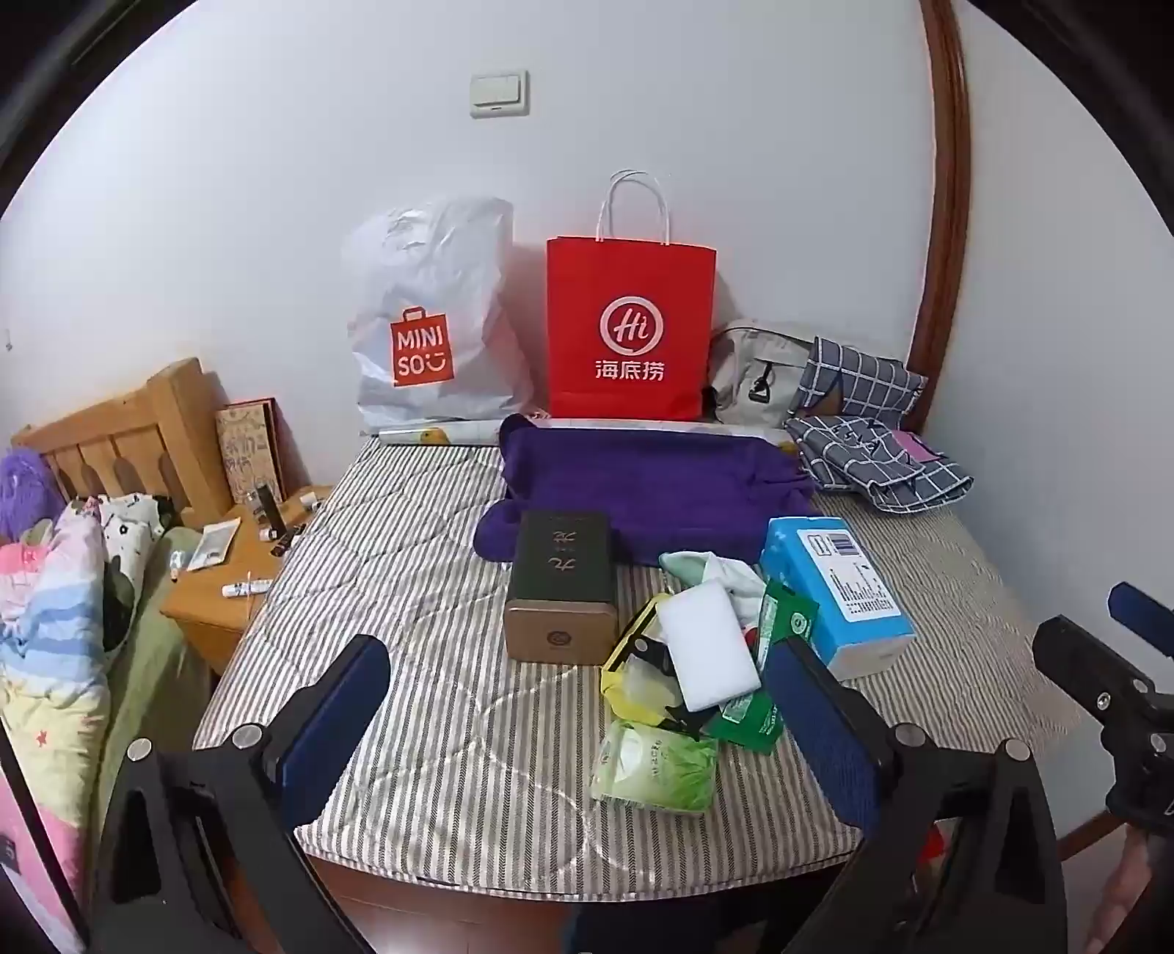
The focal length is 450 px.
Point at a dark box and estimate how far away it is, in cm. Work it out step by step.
Pixel: (560, 597)
Edges: (509, 585), (614, 589)
Apparent span = √((614 - 509)² + (589 - 585)²) = 105 px
True span ≈ 7.6 cm
Depth = focal length · true span / apparent span = 450 · 7.6 / 105 = 32.6 cm
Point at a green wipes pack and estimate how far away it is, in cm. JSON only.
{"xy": [748, 720], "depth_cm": 27.4}
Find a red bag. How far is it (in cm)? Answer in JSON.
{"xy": [629, 310], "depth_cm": 56.2}
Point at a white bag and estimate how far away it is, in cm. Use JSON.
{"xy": [434, 346], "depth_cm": 53.3}
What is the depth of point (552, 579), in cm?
32.9
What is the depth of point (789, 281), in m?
0.634
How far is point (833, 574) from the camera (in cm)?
33.9
